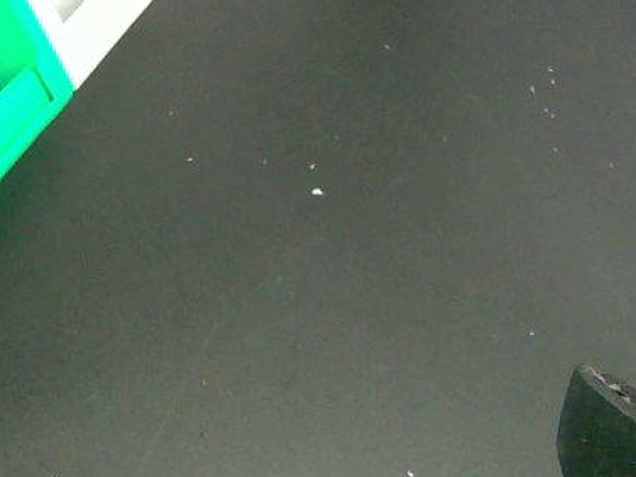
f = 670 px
- extra depth of the spot at (450,264) over the spot at (225,466) (inches): 4.4
- the spot at (295,200)-the spot at (472,43) closer to camera: spot at (295,200)
- closer to camera (the spot at (285,378) vs the spot at (613,362)): spot at (285,378)
- the spot at (90,411) → the spot at (285,378) length (inches): 3.8
- camera depth of the spot at (90,411) (inches): 11.5
- line length the spot at (295,200) to the spot at (450,264) (inches): 4.2
